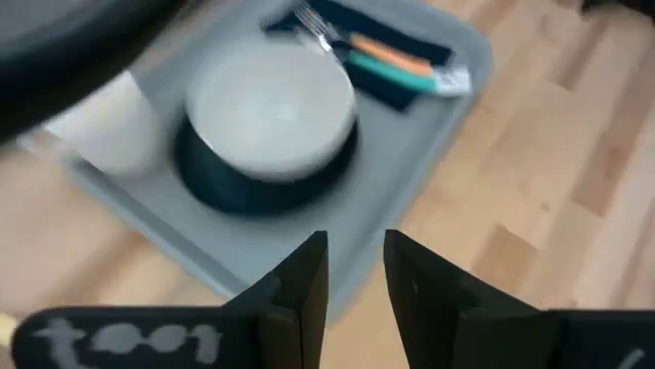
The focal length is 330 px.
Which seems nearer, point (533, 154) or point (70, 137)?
point (70, 137)

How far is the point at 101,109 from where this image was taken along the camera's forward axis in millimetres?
290

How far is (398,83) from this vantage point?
41.1 centimetres

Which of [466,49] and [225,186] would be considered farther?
[466,49]

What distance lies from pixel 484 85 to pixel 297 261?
0.439 meters

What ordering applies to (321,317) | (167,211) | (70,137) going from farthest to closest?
(167,211) → (70,137) → (321,317)

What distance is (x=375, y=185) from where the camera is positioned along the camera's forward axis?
1.197 feet

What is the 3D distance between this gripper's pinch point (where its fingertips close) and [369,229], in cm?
23.6

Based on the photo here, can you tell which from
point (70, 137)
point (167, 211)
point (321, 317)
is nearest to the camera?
point (321, 317)

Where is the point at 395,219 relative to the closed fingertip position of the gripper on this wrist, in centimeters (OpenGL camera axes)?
(5.5, -1.2, -21.8)

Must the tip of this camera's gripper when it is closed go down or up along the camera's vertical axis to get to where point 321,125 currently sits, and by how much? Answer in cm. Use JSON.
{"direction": "up", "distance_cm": 8.0}

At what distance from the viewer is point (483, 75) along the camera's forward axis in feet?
1.344

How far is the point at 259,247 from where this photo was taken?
0.330 m

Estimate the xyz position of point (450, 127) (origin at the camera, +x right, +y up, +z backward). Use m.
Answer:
(0.139, 0.069, -0.379)

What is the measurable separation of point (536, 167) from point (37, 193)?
1.817 ft

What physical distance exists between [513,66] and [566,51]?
0.290ft

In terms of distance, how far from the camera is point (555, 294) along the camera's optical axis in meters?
0.319

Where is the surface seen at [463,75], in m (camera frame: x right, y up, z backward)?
(0.168, 0.141, -0.415)

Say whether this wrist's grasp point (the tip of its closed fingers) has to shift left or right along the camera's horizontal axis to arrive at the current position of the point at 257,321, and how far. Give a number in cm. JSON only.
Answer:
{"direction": "left", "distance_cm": 1.8}

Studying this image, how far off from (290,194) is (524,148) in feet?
0.929

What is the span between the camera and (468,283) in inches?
2.74

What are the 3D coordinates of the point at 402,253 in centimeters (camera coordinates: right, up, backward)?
(1.9, -1.7, -8.7)

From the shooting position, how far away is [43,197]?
1.144 ft

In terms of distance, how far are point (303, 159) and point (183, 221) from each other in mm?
148

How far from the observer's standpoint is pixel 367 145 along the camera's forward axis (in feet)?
1.269

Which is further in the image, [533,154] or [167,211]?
[533,154]

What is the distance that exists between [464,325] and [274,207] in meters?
0.281
